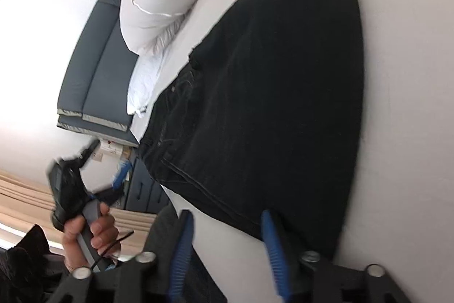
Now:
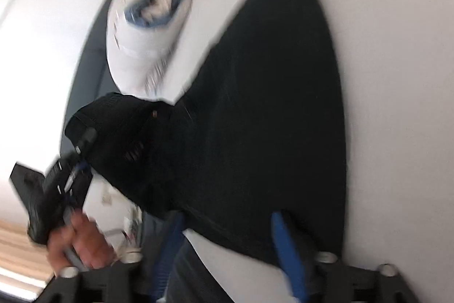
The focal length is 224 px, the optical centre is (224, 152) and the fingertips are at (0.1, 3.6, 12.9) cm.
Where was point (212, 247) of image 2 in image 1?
[206, 221]
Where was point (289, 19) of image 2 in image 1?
out of view
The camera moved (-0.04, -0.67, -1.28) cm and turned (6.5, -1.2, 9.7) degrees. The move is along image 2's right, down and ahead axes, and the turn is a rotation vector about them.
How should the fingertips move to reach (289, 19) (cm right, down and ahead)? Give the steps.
Match in image 1: out of view, so can't triangulate
Depth by eye ≈ 13.0 cm
Right of the camera ≈ 4.4 cm
Down from the camera ≈ -9.2 cm
From the fingertips = (right, down, depth) - fingertips = (4.4, -9.2, 13.0) - (0.1, 3.6, 12.9) = (4.3, -12.8, 0.1) cm
Between the fingers? no
